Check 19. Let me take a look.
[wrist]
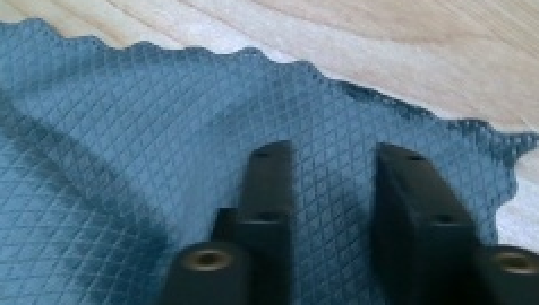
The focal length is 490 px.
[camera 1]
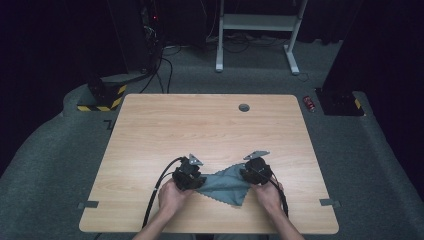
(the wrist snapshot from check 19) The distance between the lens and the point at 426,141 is 10.0cm.
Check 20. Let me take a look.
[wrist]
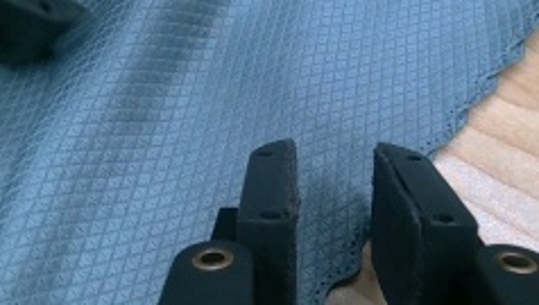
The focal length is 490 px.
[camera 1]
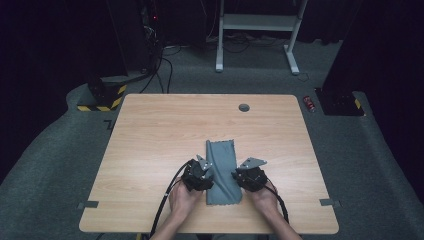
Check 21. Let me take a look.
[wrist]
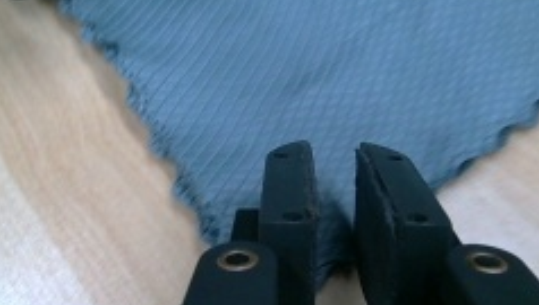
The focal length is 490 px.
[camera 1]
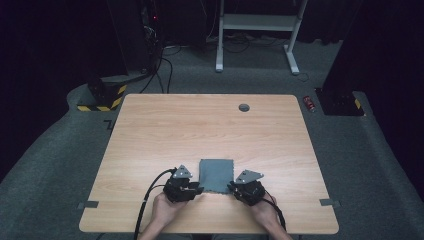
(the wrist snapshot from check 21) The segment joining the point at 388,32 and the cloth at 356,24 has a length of 0.9cm.
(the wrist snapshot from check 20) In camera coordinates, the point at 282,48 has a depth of 13.8cm.
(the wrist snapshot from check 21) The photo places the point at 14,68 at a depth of 14.0cm.
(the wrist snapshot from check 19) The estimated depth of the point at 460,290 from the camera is 7.1cm.
